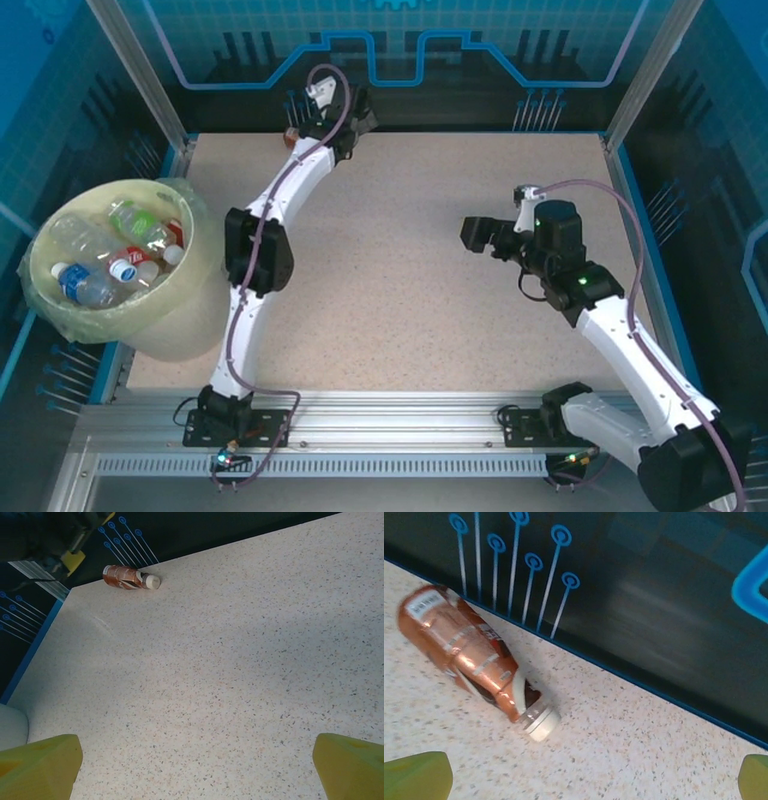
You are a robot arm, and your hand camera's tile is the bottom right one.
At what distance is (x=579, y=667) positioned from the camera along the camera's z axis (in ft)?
1.055

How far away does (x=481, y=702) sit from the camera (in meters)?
0.279

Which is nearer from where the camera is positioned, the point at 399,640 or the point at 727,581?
the point at 727,581

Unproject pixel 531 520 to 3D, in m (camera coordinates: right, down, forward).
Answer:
(-0.034, -0.106, 0.230)

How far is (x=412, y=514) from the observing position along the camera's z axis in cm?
27.4

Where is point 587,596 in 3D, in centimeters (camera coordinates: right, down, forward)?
(1.1, -5.5, 27.1)

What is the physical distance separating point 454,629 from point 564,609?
10.6 cm

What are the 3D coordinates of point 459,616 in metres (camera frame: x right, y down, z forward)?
(-0.097, -0.033, 0.249)

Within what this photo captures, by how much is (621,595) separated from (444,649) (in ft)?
0.508

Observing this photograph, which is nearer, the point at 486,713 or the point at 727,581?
the point at 727,581

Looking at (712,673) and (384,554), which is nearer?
(712,673)

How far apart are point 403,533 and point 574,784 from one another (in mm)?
297

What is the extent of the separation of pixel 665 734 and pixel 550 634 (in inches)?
6.68

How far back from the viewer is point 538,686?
300 mm

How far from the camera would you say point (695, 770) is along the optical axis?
0.973ft

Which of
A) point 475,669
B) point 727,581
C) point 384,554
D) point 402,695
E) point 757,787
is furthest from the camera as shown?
point 384,554

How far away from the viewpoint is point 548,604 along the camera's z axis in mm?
299

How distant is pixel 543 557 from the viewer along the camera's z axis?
0.255 m

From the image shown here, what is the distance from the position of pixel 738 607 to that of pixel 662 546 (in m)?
0.077

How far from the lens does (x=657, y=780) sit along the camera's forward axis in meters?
0.283

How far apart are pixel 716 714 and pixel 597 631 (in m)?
0.175

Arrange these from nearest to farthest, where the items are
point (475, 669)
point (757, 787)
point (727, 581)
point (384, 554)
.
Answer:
point (757, 787), point (727, 581), point (475, 669), point (384, 554)

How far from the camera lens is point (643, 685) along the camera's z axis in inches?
13.17
